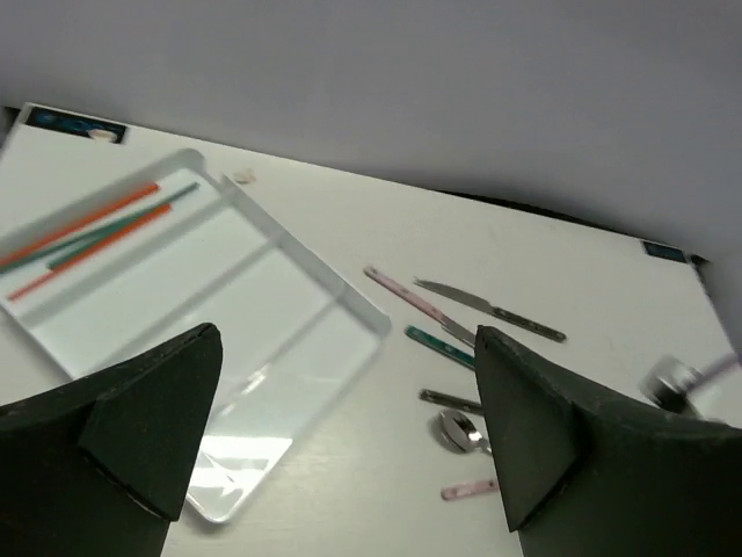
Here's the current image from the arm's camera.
The pink-handled knife at pixel 406,296 is to the right of the end effector, true? Yes or no? Yes
Would a 400 mm advance of the TCP along its approach vector fall short of the pink-handled knife at pixel 406,296? Yes or no? No
